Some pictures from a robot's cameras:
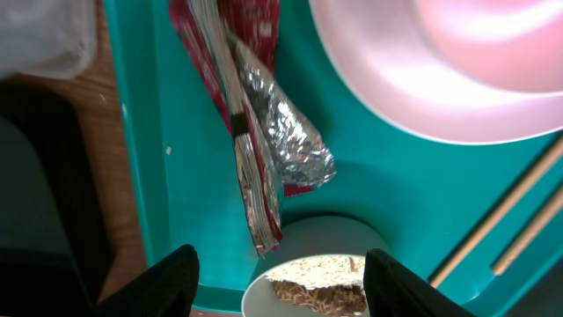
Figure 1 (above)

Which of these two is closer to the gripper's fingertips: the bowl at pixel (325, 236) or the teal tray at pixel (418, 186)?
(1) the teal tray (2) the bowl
(2)
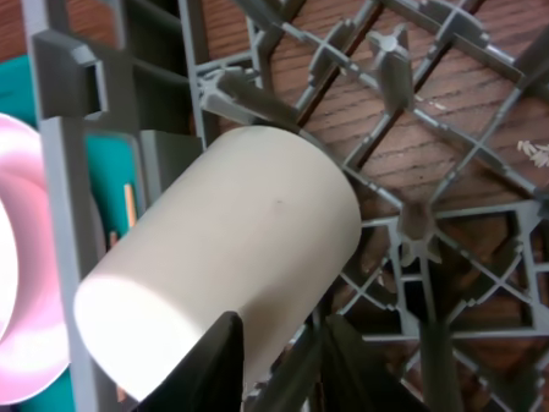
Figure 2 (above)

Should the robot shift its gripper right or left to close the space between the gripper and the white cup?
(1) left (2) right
(1)
